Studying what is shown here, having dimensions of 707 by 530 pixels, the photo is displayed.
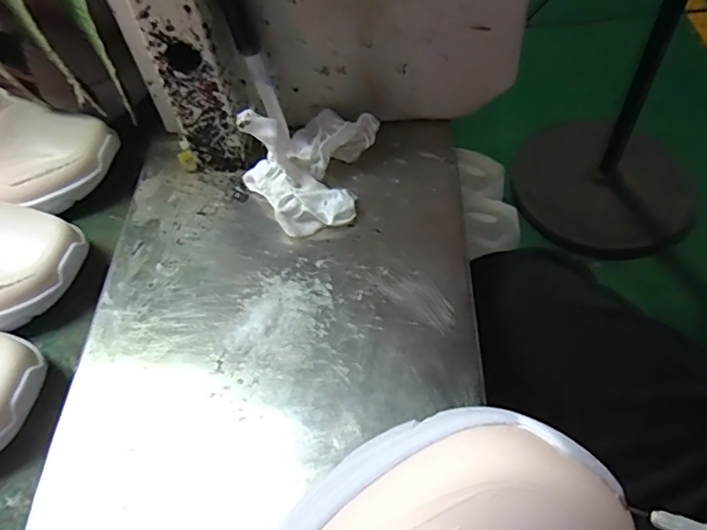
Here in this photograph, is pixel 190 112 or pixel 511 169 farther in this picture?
pixel 511 169

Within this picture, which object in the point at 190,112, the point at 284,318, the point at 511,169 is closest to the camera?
the point at 284,318

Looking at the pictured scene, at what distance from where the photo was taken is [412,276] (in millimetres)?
351

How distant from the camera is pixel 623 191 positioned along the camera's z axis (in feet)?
4.16

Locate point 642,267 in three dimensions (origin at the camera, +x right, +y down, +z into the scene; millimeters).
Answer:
(615, 6, 1191)

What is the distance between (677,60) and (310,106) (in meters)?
1.61

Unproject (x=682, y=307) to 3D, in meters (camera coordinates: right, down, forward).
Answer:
(0.695, 0.090, 1.183)

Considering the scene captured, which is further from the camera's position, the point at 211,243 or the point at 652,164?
the point at 652,164

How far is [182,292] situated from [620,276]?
3.598 feet

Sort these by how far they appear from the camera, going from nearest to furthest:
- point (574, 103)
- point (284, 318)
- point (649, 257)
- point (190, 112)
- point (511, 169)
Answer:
point (284, 318)
point (190, 112)
point (649, 257)
point (511, 169)
point (574, 103)

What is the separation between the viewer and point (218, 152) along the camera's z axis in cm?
40.9

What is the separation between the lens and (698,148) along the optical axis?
1.70 meters

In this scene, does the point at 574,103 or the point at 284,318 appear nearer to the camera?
the point at 284,318

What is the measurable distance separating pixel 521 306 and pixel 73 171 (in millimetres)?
339

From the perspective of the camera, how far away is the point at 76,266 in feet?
1.26

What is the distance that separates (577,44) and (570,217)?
23.86 inches

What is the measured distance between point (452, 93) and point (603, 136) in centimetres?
113.1

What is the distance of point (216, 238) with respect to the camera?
1.258 ft

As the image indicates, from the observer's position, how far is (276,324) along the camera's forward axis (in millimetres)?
337

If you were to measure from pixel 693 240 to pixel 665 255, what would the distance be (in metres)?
0.07

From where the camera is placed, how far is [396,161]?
412 mm

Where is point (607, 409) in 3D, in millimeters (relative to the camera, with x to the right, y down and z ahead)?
(152, 86, 335)

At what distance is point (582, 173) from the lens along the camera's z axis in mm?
1298
